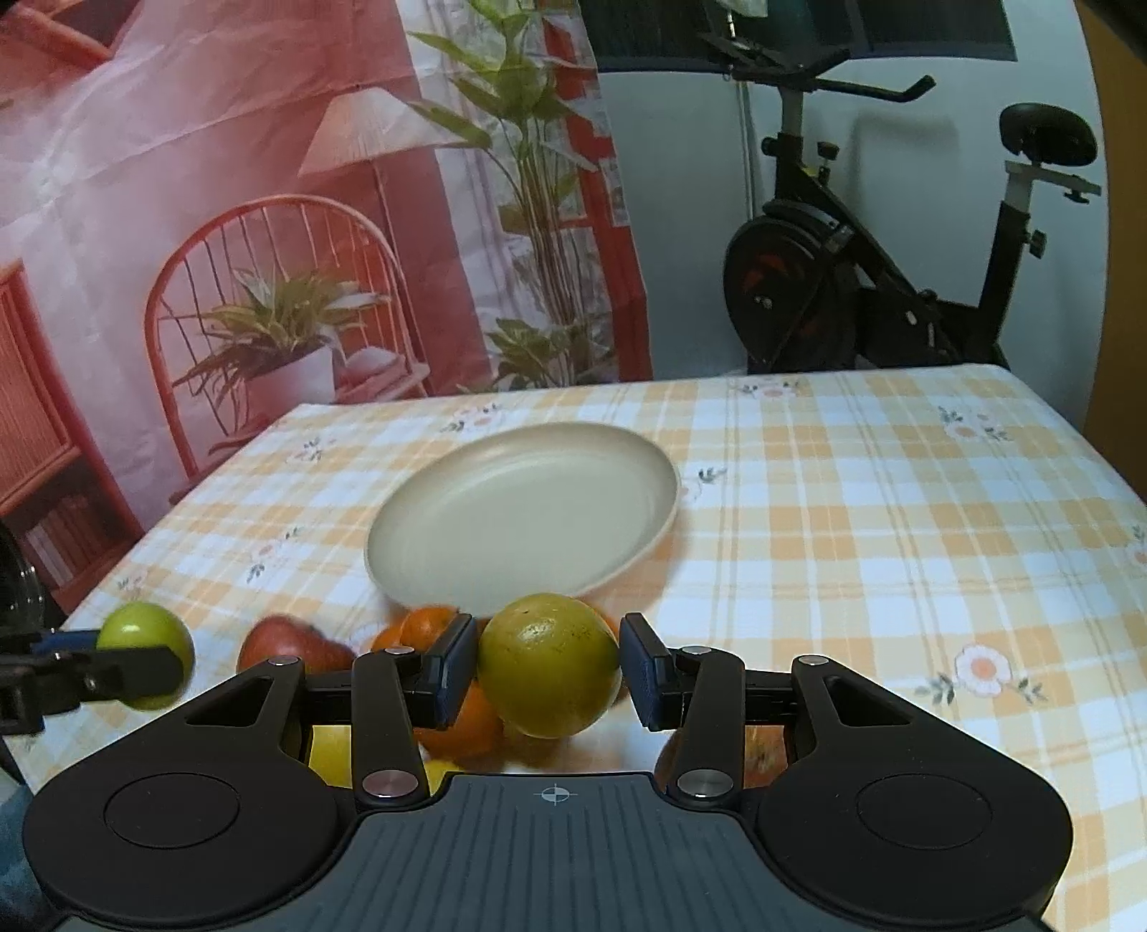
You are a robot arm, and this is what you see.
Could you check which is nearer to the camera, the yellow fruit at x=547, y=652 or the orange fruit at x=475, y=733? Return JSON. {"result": "yellow fruit"}
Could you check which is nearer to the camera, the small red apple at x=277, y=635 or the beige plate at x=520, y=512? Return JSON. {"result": "small red apple"}
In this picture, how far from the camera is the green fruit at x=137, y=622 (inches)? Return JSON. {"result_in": 6.2}
